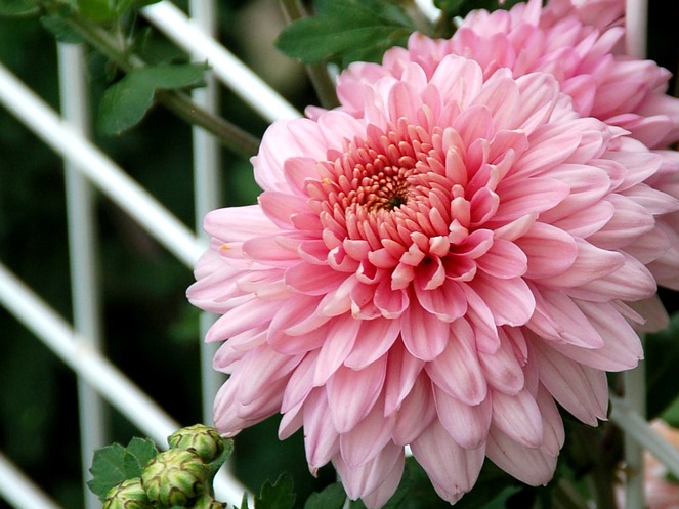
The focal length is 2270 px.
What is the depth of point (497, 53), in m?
0.47
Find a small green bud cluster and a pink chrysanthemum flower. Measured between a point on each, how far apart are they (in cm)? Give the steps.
Small green bud cluster: pixel (174, 484), depth ≈ 43.9 cm
Pink chrysanthemum flower: pixel (433, 277), depth ≈ 43.8 cm
Gap in the image plane ≈ 6.4 cm
Depth gap = 43.9 - 43.8 = 0.1 cm
Distance = sqrt(gap in the image plane^2 + depth gap^2) = sqrt(6.4^2 + 0.1^2) = 6.4 cm
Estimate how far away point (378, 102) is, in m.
0.46
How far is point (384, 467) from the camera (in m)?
0.44
